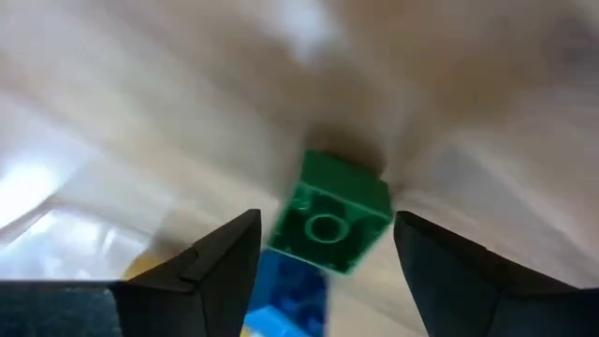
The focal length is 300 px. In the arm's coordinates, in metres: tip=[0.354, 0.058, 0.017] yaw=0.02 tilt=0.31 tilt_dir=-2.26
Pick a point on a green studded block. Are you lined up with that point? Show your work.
Green studded block: at (335, 218)
Going straight down, the gripper lands at: (330, 224)
Offset right in the image ≈ 0.002 m
Offset up in the image ≈ 0.013 m
Image right, in the arm's axes = (cos(yaw), sin(yaw)) = (cos(0.02), sin(0.02)) = (1.000, 0.020)
Image up, in the arm's axes = (-sin(yaw), cos(yaw)) = (-0.020, 1.000)
Move = offset right × image right + offset up × image up = 0.002 × (1.000, 0.020) + 0.013 × (-0.020, 1.000) = (0.002, 0.013) m
Target = tip + move = (0.354, 0.058) + (0.002, 0.013) = (0.356, 0.071) m
Distance to move = √(0.002² + 0.013²) = 0.013 m
Lined up (within 0.02 m)? 0.013 < 0.02, so yes
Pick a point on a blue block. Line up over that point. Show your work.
Blue block: at (292, 285)
Going straight down, the gripper lands at: (330, 224)
Offset right in the image ≈ -0.013 m
Offset up in the image ≈ -0.028 m
Image right, in the arm's axes = (cos(yaw), sin(yaw)) = (cos(0.02), sin(0.02)) = (1.000, 0.020)
Image up, in the arm's axes = (-sin(yaw), cos(yaw)) = (-0.020, 1.000)
Move = offset right × image right + offset up × image up = -0.013 × (1.000, 0.020) + (-0.028) × (-0.020, 1.000) = (-0.012, -0.028) m
Target = tip + move = (0.354, 0.058) + (-0.012, -0.028) = (0.342, 0.030) m
Distance to move = √((-0.012)² + (-0.028)²) = 0.030 m
Lined up before moving (within 0.02 m)? 0.030 ≥ 0.02, so no
